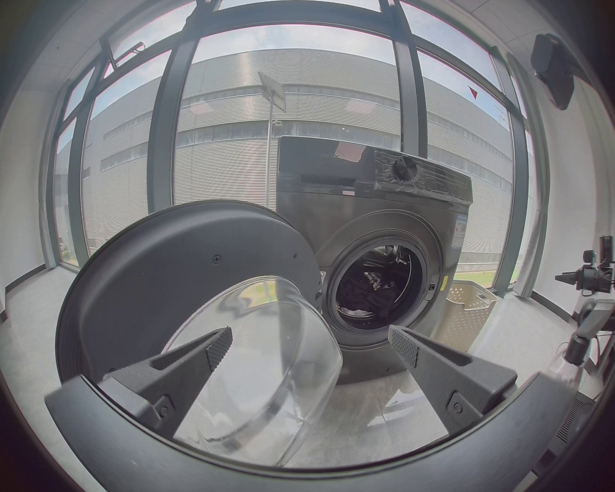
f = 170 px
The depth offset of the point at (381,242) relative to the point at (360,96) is -36.5 centimeters.
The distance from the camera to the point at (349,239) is 39.5 centimeters.
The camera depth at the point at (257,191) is 90.2 centimeters.
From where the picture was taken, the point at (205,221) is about 12.6 centimeters away.
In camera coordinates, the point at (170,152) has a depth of 77.8 centimeters.
